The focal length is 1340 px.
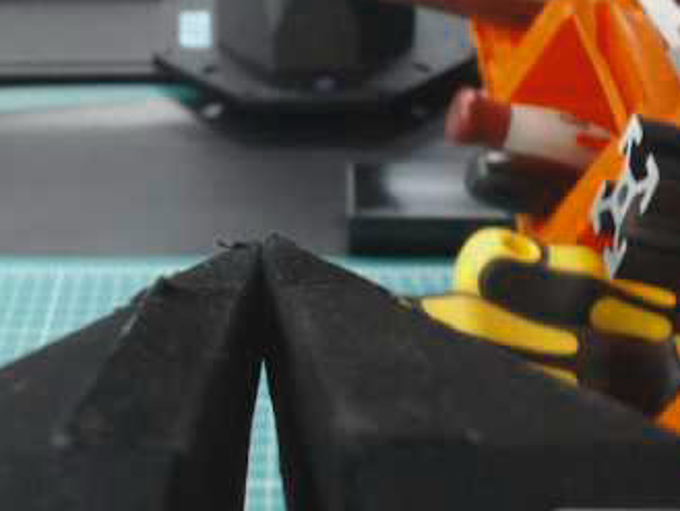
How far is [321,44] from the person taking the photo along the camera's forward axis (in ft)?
2.41

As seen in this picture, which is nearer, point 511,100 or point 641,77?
point 641,77

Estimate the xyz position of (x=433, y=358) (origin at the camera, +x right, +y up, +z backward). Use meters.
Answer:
(0.007, -0.008, -0.100)

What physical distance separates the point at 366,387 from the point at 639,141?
0.13m

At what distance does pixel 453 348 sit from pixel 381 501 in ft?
0.11

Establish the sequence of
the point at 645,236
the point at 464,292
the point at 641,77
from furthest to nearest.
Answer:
the point at 464,292 → the point at 641,77 → the point at 645,236

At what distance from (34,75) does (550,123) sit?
419 millimetres

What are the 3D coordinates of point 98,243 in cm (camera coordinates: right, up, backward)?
(-11.7, 0.6, -64.2)

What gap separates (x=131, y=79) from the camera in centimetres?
76.2

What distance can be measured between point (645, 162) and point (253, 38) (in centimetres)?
55.3

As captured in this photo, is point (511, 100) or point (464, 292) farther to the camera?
point (511, 100)

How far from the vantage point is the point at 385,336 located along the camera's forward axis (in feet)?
0.35

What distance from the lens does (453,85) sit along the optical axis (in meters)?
0.76

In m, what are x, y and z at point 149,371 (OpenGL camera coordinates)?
(-0.014, -0.008, -0.097)

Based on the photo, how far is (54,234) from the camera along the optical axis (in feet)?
2.12

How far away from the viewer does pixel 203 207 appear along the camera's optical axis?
666 millimetres

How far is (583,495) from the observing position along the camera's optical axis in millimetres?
74

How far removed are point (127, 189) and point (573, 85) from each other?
291 mm

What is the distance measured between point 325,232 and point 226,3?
177 millimetres

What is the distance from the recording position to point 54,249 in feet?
2.09

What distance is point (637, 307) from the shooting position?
334mm

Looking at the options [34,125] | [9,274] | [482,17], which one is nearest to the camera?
[482,17]
